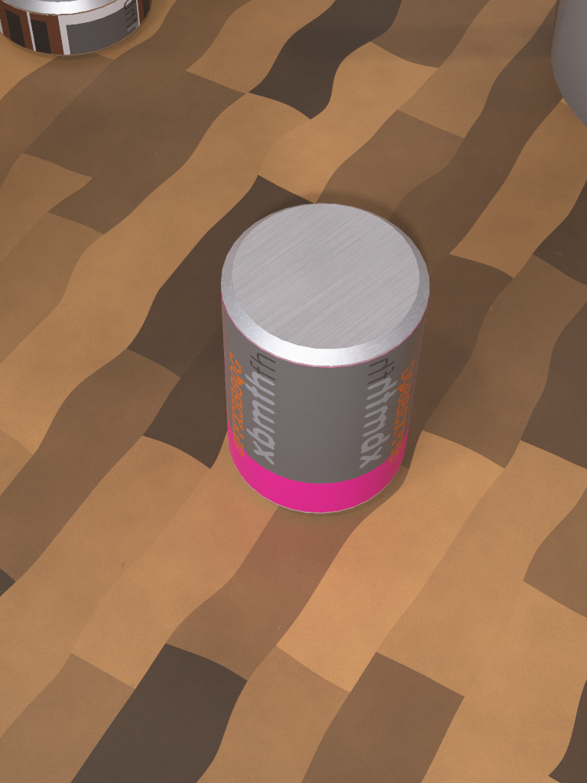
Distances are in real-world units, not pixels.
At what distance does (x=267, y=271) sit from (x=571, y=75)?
10.54 inches

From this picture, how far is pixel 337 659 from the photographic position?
1.677 ft

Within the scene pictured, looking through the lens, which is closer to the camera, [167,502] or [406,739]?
[406,739]

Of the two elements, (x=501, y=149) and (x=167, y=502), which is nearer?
(x=167, y=502)

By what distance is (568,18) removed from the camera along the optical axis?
658 millimetres

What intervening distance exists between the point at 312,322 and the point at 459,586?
13.3cm

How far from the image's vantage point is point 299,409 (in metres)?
0.482

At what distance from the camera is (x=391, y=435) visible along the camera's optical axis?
0.516m

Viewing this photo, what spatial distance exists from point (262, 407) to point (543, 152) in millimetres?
250

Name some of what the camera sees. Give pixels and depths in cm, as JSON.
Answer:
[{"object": "can", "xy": [321, 353], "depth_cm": 45.7}]

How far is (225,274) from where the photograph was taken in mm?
478

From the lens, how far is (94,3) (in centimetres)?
67.1

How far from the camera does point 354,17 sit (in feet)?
2.352

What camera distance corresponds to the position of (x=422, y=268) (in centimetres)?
48.0

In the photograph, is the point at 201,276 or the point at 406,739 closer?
the point at 406,739

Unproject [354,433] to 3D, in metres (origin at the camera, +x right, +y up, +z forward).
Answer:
(0.022, -0.015, 0.496)

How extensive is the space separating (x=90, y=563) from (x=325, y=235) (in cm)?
16.1

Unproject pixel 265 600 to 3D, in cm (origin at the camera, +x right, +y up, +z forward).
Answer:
(-1.1, -8.1, 52.5)
